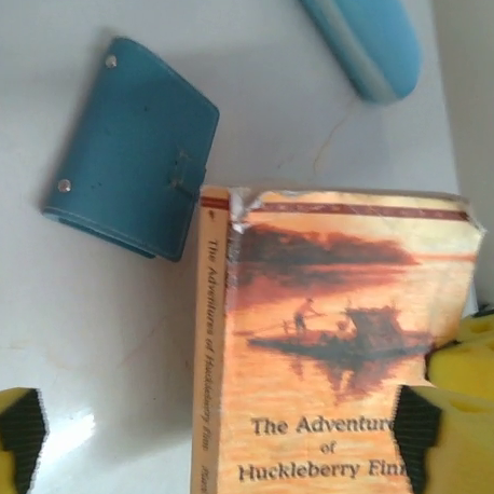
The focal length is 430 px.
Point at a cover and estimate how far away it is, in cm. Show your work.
Pixel: (341, 347)
Opposite edges: (195, 347), (425, 356)
Size in pixels = √((425 − 195)² + (356 − 347)²) = 230 px
Physical size ≈ 10.3 cm
Depth = focal length × physical size / size in pixels = 430 × 10.3 / 230 = 19.3 cm
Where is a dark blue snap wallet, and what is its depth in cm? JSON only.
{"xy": [136, 142], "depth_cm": 22.8}
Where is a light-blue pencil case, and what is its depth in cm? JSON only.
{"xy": [368, 41], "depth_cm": 34.6}
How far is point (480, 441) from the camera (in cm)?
6.6
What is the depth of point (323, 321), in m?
0.179
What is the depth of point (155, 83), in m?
0.236
